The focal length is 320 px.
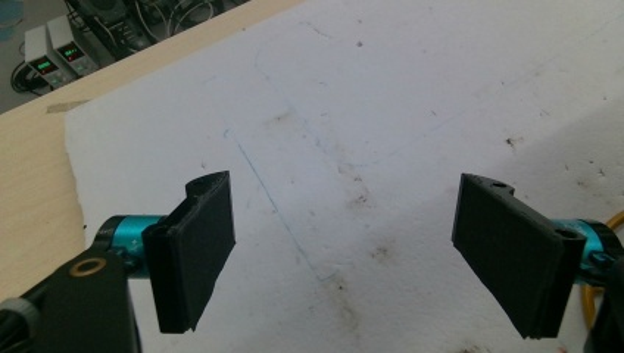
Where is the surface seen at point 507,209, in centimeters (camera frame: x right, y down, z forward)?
(4.9, 0.8, 7.9)

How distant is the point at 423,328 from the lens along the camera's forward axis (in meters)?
0.18

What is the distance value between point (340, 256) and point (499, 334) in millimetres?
98

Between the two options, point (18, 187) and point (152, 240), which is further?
point (18, 187)

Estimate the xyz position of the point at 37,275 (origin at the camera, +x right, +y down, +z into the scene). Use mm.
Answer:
(-203, 73, 234)

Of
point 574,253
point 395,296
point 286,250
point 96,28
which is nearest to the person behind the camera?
point 574,253

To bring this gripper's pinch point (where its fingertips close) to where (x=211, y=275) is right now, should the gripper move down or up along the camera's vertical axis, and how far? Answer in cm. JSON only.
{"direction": "down", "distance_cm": 1.9}

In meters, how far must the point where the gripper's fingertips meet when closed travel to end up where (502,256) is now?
0.05

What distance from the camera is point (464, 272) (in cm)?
19.4

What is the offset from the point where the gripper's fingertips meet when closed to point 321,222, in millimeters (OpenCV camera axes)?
(-3, 24, 108)

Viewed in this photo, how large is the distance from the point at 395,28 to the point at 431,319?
0.27 meters

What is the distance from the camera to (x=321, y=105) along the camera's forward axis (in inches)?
10.89

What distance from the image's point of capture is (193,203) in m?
0.08

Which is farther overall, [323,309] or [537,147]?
[537,147]

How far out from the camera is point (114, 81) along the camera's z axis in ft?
1.10

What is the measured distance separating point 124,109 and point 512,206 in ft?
1.07

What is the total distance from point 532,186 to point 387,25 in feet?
0.67

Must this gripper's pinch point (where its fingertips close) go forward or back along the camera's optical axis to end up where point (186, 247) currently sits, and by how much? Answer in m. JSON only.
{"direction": "back", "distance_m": 0.041}

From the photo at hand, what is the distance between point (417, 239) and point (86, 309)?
189 mm

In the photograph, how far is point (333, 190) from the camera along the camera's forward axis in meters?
0.23

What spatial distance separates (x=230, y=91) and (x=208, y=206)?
0.771 ft

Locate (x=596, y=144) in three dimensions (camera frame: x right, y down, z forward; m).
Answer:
(0.204, -0.023, 0.227)

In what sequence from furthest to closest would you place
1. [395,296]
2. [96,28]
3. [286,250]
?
1. [96,28]
2. [286,250]
3. [395,296]

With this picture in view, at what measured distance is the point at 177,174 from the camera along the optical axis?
257 millimetres

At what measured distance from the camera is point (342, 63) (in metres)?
0.30

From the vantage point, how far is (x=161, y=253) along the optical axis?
0.07m

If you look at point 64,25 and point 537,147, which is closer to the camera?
point 537,147
